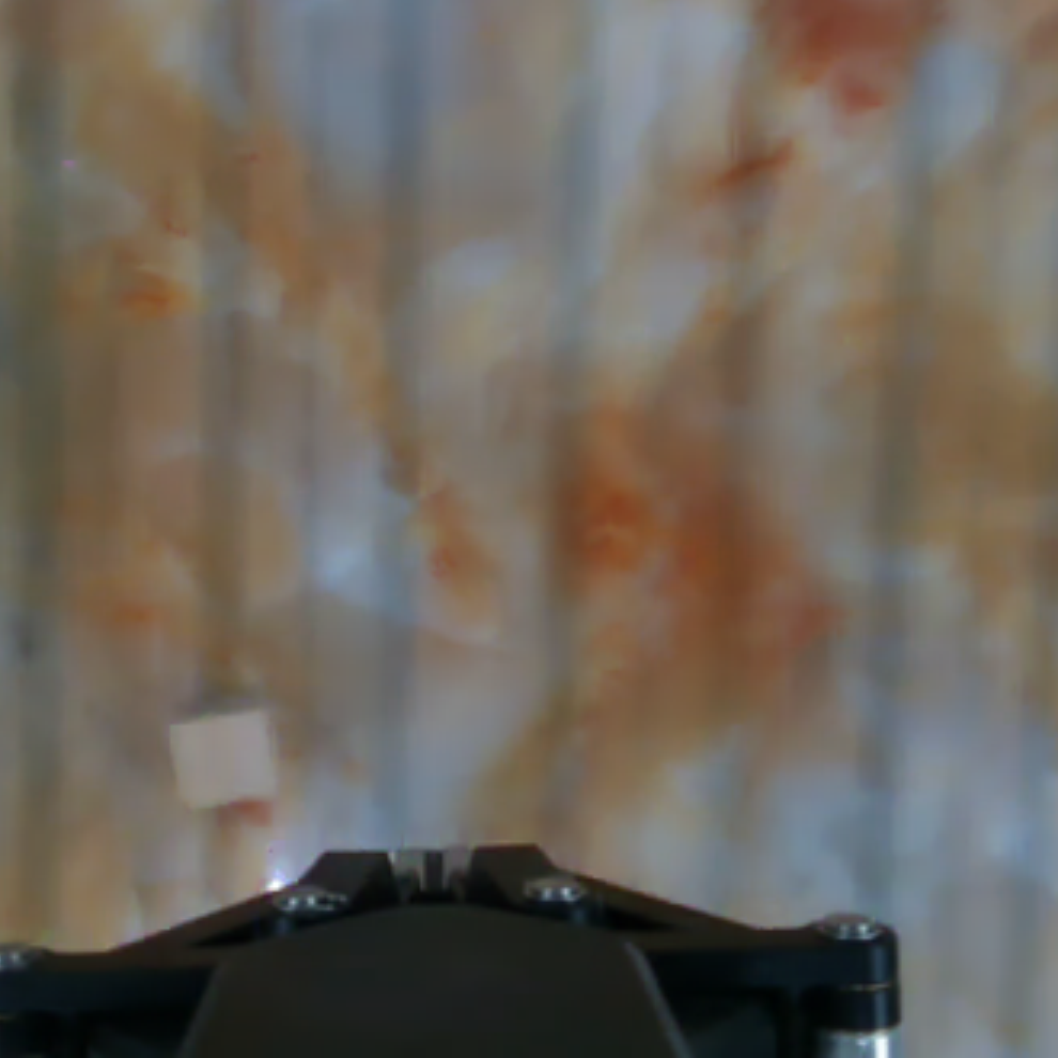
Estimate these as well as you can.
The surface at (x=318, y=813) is 0.0 centimetres above the table.
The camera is 35.1 centimetres above the table.
